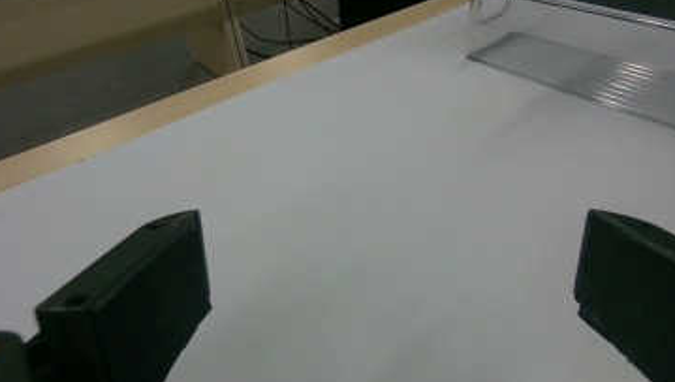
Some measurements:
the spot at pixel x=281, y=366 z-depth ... 20.0 cm.
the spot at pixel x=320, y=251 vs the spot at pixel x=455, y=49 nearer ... The spot at pixel x=320, y=251.
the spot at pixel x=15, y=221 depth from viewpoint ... 29.5 cm.
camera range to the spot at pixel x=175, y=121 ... 42.0 cm.
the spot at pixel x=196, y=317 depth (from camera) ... 8.9 cm.
